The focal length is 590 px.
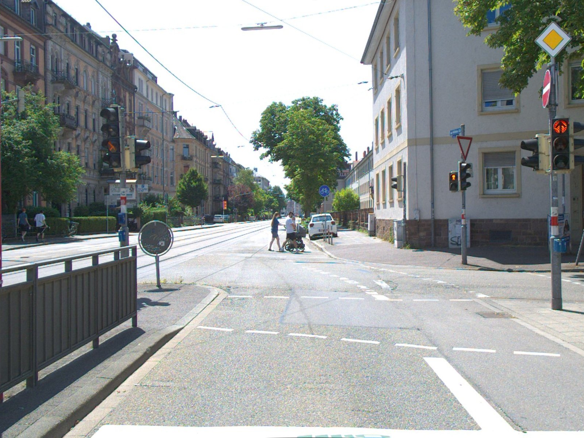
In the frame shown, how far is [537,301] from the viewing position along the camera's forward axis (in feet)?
34.4

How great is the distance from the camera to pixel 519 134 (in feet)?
70.8

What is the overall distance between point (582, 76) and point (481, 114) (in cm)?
540

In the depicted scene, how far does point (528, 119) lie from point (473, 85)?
2405 millimetres

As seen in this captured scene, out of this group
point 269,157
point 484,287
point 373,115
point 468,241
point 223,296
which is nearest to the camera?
point 223,296

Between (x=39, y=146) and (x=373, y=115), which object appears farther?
(x=39, y=146)

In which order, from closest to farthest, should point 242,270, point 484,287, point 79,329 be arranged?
point 79,329 → point 484,287 → point 242,270

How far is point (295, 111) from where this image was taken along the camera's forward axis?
6006cm

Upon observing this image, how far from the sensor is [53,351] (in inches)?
203

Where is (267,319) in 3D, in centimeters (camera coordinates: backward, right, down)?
(-877, -36, 143)

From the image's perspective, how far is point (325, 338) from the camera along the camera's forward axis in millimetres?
7454

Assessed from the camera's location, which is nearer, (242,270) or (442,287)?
(442,287)

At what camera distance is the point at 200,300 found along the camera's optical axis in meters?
10.4

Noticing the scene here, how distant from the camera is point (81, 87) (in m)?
58.6

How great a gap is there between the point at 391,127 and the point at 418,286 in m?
16.9

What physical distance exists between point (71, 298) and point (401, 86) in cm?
2078

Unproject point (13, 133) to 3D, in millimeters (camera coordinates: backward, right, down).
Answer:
(-35557, -16538, -4824)

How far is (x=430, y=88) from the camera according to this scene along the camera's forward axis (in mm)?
22755

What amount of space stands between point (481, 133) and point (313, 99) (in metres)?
42.8

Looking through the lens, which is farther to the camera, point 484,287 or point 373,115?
point 373,115

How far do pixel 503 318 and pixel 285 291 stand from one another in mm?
4458

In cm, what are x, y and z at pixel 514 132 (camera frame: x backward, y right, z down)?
(-2163, 829, -307)

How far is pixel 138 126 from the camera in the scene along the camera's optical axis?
77.1 meters
